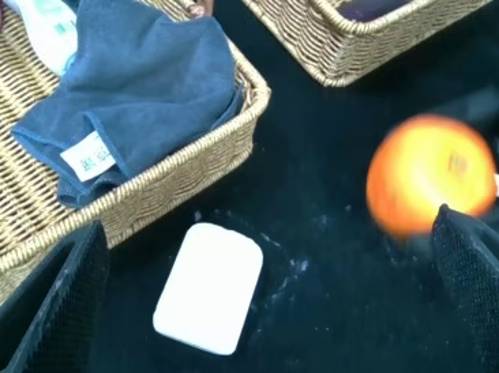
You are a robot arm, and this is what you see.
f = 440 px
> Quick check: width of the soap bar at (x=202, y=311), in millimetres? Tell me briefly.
Somewhere near 57mm.
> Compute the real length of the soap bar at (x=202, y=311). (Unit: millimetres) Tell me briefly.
About 85mm.
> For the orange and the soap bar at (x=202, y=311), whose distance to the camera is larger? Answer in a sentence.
The soap bar is the more distant one.
